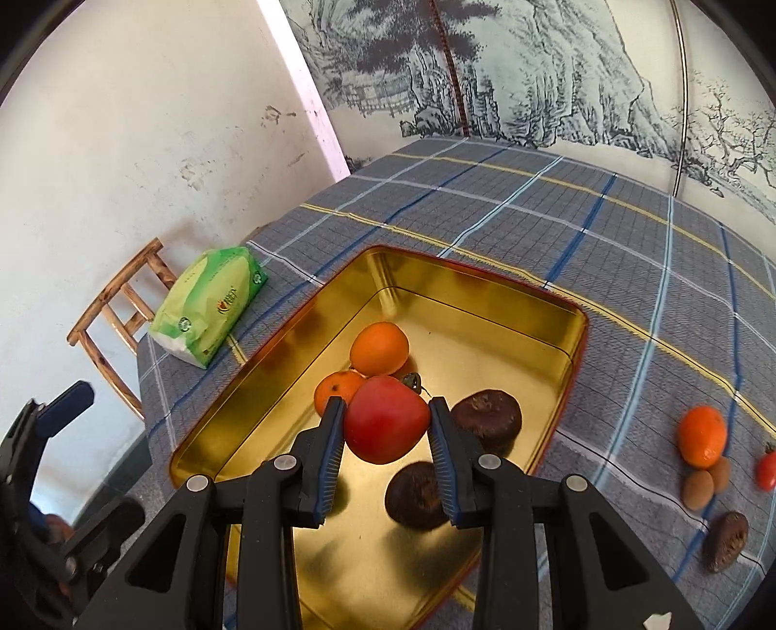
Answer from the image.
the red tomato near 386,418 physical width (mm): 29
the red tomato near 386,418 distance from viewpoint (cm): 10.3
